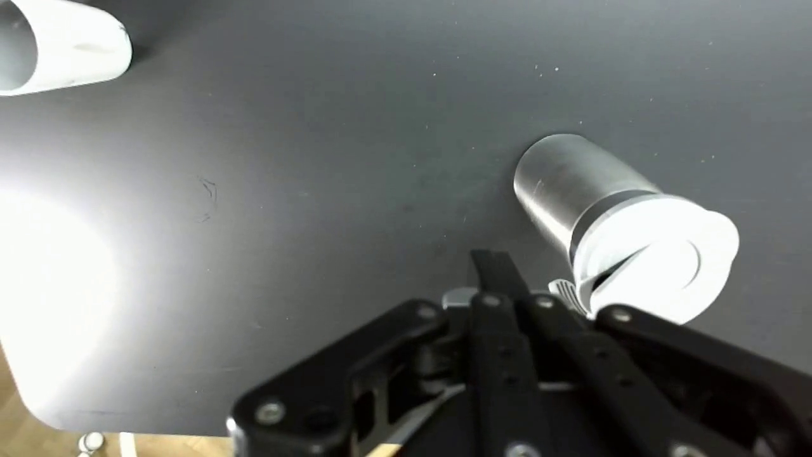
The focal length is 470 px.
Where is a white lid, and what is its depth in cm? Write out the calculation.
Pixel: (672, 238)
Endpoints: (576, 252), (730, 263)
Size in the image = sqrt((730 - 576)^2 + (263 - 252)^2) = 154 px
Physical size: about 8.7 cm
Distance = focal length * physical size / size in the image = 470 * 8.7 / 154 = 26.6 cm
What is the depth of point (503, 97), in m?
0.478
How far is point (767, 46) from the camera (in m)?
0.448
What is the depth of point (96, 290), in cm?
58.8
